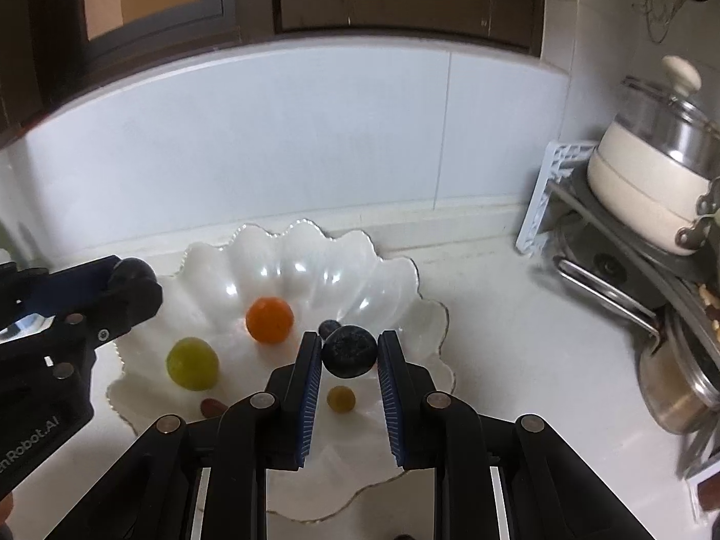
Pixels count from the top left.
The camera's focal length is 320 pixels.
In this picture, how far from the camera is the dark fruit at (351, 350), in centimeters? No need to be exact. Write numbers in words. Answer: Twelve centimetres.
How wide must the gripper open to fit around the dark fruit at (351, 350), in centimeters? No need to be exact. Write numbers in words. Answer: Two centimetres.
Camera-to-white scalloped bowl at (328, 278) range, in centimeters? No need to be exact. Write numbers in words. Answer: Thirty-two centimetres.
